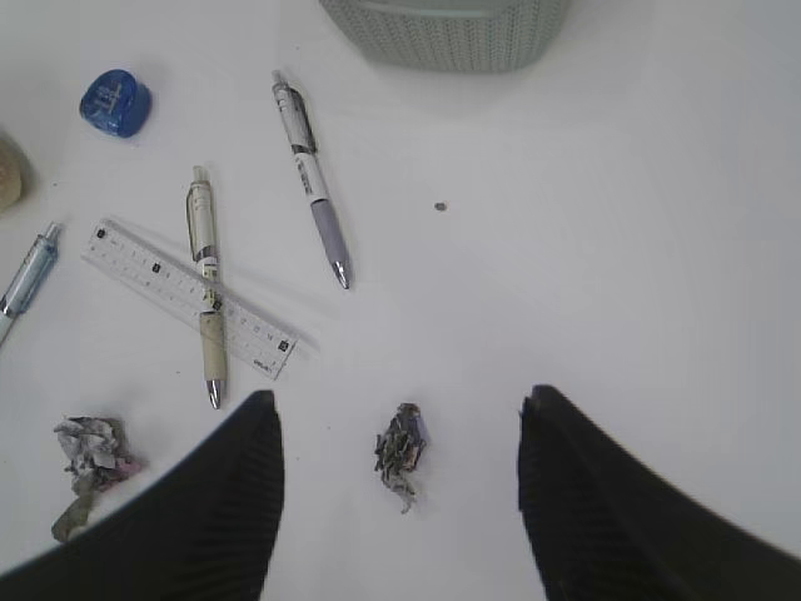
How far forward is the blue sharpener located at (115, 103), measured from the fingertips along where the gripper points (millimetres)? about 307 millimetres
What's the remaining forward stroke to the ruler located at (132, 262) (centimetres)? about 25.5 centimetres
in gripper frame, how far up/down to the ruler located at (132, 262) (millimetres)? down 76 millimetres
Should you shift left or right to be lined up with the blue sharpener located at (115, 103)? left
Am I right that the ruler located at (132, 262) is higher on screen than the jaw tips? yes
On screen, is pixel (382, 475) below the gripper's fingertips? yes
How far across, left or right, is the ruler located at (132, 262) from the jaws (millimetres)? left 159 millimetres
